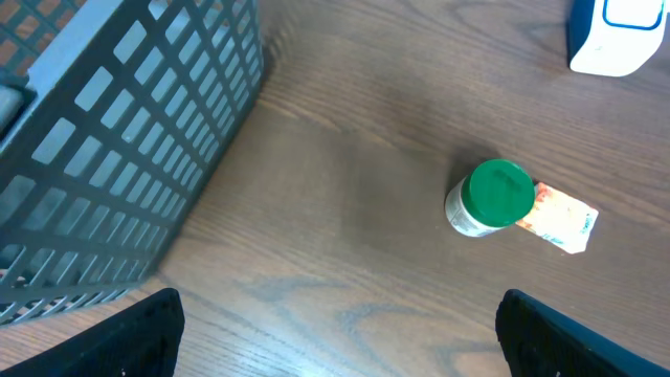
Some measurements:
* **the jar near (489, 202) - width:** 6.1 centimetres
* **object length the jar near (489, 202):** 9.7 centimetres
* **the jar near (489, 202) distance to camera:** 33.0 centimetres
